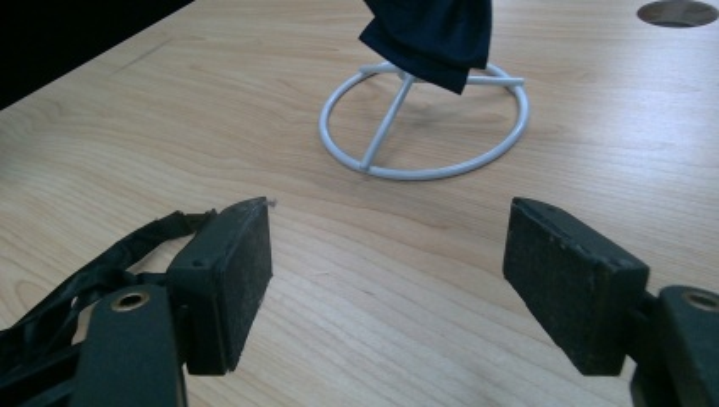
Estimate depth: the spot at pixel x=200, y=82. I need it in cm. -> Somewhere near 34.0 centimetres.
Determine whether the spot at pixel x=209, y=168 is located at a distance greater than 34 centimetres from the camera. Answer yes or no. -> No.
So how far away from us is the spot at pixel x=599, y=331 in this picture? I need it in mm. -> It's about 70 millimetres away.
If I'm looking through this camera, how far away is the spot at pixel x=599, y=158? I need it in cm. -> Its depth is about 19.5 centimetres.
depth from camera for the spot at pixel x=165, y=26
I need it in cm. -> Looks like 47.0 centimetres.
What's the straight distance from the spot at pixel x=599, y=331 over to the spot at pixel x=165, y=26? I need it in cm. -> Approximately 55.7 centimetres.
